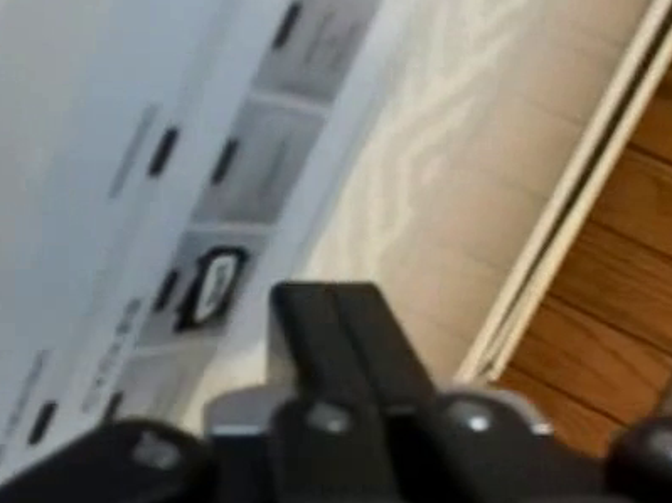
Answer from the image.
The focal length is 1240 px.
Pixel column 349, row 76 has a depth from the camera of seven inches.
Pixel column 600, row 125 sits twenty-six inches from the camera.
Pixel column 157, row 248 lies at roughly six inches from the camera.
